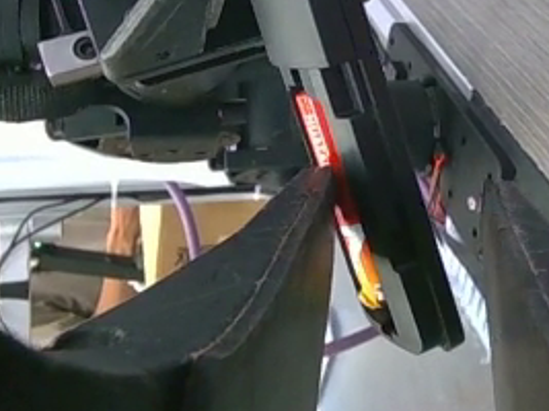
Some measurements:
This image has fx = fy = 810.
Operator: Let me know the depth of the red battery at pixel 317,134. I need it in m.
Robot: 0.147 m
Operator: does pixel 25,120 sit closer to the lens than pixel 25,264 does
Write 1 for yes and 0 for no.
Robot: 1
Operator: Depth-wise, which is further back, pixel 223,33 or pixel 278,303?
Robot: pixel 223,33
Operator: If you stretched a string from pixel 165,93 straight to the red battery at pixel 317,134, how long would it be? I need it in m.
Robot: 0.175 m
